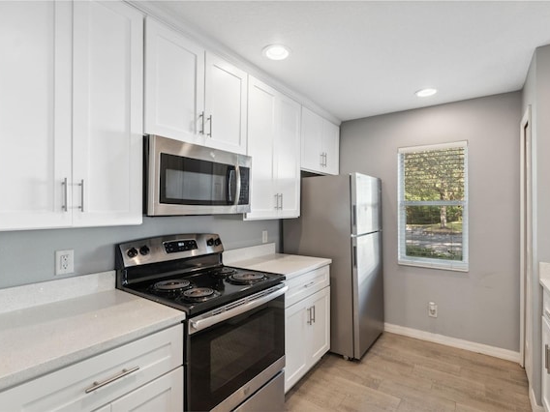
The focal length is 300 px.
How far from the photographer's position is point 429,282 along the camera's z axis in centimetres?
308

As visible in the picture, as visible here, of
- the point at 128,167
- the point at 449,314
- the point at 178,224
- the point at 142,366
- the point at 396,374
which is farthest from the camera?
the point at 449,314

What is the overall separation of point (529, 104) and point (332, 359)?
2614 mm

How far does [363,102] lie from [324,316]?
2.10 m

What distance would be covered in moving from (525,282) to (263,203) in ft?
7.71

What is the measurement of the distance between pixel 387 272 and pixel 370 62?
218cm

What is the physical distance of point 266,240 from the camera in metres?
2.90

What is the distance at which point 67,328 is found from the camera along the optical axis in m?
1.18

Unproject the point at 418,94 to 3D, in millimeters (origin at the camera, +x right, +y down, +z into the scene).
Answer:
(1338, -1039, 2756)

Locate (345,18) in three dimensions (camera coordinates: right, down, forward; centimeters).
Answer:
(40, -106, 169)

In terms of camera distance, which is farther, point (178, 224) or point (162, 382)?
point (178, 224)

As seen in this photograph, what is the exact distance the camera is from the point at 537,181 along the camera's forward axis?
74.8 inches

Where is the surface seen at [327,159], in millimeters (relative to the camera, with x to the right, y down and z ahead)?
(595, -527, 3361)

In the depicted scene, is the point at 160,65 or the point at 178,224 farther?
the point at 178,224

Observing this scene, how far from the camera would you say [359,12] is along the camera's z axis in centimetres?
162

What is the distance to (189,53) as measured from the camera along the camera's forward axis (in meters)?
1.81

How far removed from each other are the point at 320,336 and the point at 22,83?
250cm

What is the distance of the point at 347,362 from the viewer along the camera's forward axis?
2.67 meters

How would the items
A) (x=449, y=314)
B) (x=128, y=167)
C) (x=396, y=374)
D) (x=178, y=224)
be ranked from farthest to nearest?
1. (x=449, y=314)
2. (x=396, y=374)
3. (x=178, y=224)
4. (x=128, y=167)

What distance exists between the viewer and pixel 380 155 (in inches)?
133

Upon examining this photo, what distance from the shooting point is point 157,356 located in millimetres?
1253

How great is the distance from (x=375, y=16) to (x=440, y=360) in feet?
9.26

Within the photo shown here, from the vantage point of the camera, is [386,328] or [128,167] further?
[386,328]
